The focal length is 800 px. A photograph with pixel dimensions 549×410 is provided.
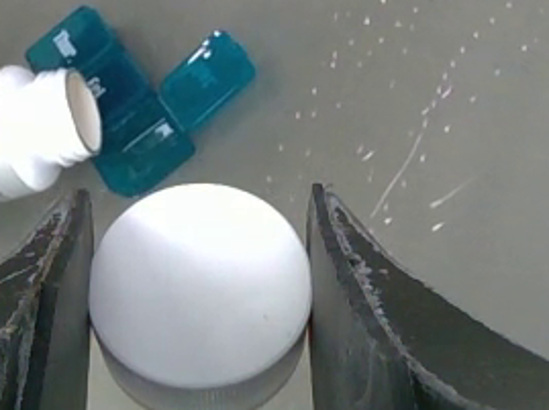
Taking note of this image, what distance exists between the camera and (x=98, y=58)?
1.141 ft

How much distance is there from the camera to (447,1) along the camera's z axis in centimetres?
33.9

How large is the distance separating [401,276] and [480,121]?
23.4cm

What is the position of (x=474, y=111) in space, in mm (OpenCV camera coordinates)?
(81, -39, 326)

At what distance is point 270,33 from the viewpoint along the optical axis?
1.170 ft

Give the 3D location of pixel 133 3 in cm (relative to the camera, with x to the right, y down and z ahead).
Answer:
(-6.9, -9.8, 37.8)

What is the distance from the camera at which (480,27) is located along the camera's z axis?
1.092 ft

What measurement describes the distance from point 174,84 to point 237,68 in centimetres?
2.9

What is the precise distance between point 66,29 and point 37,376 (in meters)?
0.30

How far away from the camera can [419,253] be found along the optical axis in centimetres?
32.0

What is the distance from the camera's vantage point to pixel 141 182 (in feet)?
1.12

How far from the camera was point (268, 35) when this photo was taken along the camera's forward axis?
356 mm

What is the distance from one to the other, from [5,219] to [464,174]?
20.7 cm

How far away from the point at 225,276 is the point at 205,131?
8.80 inches

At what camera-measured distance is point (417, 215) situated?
1.062 feet

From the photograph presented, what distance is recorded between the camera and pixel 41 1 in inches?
15.45

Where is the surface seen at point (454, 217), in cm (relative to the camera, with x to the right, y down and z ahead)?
(7.0, 0.4, 32.0)
